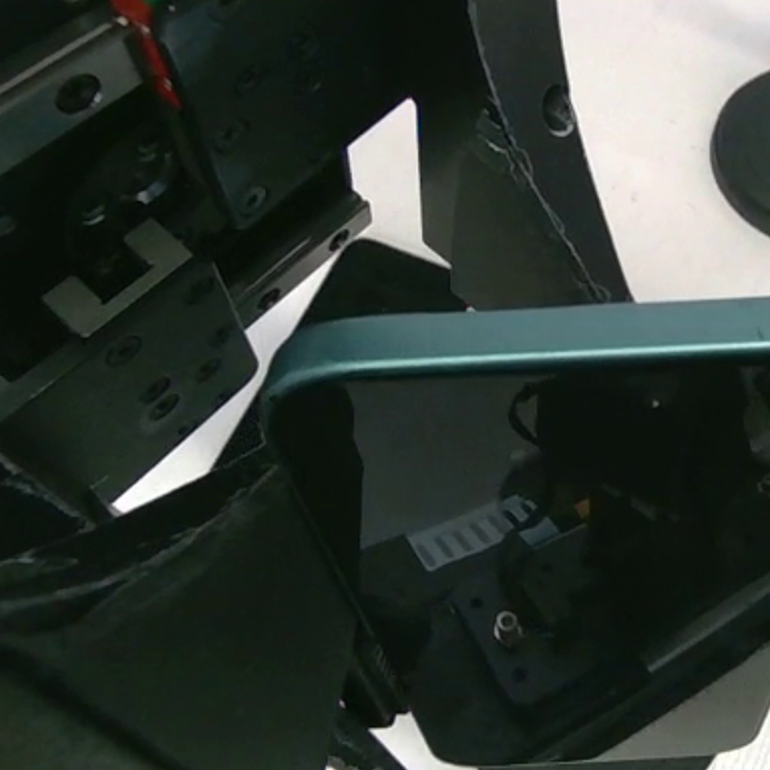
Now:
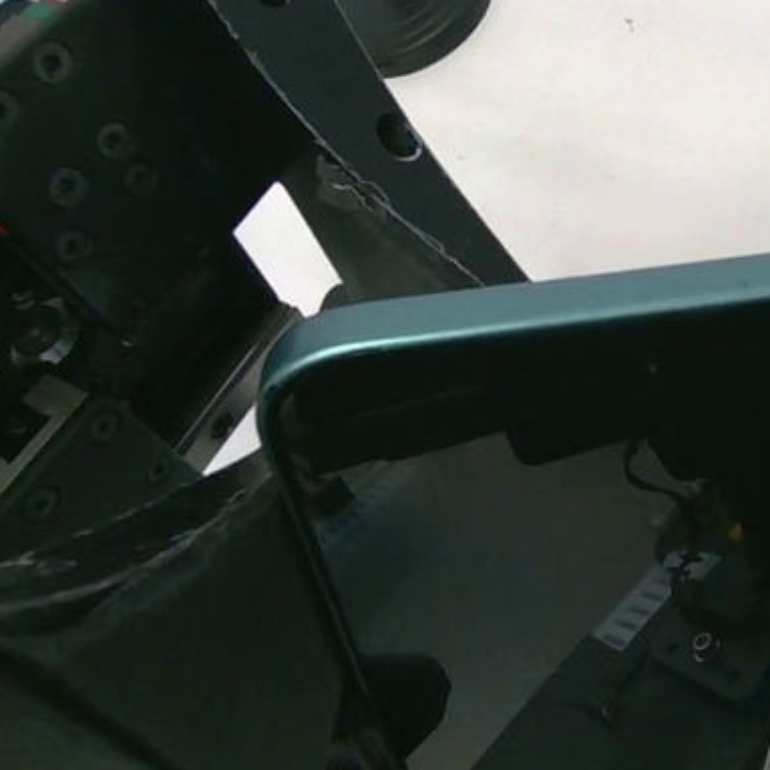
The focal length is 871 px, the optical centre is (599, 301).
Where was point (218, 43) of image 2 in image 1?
moved
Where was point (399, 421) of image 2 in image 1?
moved
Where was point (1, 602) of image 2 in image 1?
on the gripper
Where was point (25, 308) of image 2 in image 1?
moved
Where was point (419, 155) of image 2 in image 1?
moved
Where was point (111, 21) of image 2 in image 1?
moved
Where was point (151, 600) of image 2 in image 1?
on the gripper
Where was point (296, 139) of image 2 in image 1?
moved
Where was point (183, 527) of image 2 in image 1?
on the gripper
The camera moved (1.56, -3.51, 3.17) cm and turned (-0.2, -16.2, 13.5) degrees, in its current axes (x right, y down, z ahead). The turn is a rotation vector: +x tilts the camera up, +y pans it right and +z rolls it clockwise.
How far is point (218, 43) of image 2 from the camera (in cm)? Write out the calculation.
Match in image 1: it moved, so can't triangulate
Depth ~ 13.9 cm
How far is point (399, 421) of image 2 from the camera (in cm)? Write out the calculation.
Match in image 1: it moved, so can't triangulate
Depth ~ 9.6 cm
